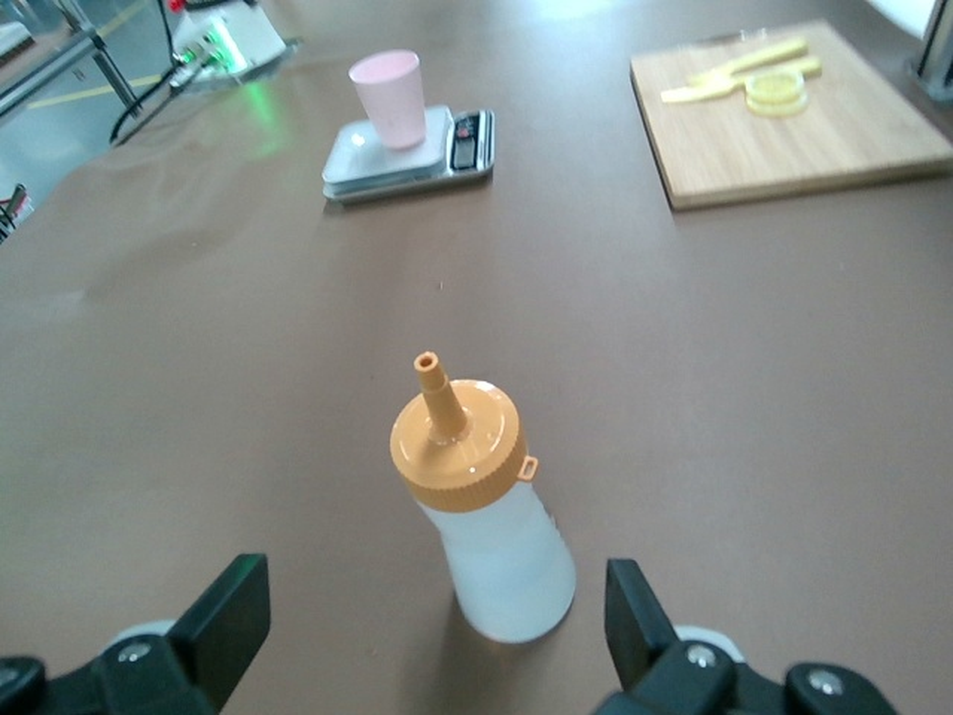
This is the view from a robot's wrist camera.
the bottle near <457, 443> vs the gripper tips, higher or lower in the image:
higher
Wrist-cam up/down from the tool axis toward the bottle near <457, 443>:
up
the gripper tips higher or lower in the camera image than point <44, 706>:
higher
